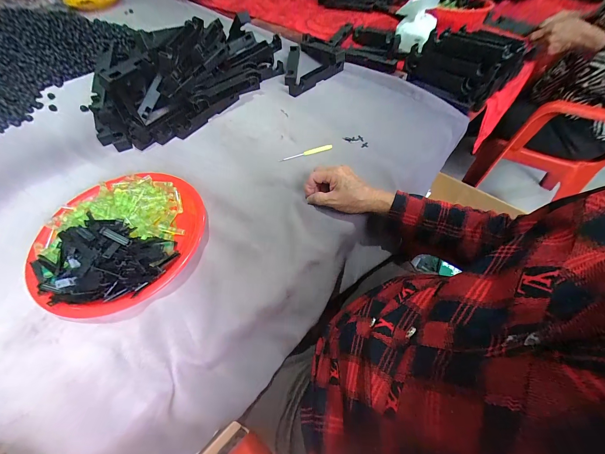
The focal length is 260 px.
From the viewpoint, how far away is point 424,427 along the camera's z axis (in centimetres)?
17.9

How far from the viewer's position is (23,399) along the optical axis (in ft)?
1.005

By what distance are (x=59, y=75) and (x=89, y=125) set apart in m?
0.375

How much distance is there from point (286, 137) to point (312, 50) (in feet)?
1.271

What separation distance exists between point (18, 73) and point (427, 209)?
1.146m

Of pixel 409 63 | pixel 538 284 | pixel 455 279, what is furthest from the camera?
pixel 409 63

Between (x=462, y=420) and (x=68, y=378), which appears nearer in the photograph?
(x=462, y=420)

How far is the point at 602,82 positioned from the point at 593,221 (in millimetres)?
770

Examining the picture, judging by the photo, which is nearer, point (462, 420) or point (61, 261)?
point (462, 420)

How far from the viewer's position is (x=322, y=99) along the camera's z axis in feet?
2.126

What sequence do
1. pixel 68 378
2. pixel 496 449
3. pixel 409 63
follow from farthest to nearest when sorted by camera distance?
pixel 409 63 > pixel 68 378 > pixel 496 449

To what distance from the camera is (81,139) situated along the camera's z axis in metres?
0.572

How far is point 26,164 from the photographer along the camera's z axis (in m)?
0.548

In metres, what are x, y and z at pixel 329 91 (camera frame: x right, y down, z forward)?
(0.069, -0.347, 0.657)

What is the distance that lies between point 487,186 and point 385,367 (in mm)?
1275

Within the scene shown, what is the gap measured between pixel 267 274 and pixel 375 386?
0.212 meters

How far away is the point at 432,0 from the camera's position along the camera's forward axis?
718 mm

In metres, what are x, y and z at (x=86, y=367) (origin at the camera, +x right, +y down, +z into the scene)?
(-0.274, 0.179, 0.326)

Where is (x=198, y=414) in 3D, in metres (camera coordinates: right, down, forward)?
(-0.130, 0.234, 0.320)

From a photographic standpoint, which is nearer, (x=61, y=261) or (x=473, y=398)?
(x=473, y=398)

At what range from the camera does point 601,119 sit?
693 millimetres

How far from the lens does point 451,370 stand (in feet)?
0.591

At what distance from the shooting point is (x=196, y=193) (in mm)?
461
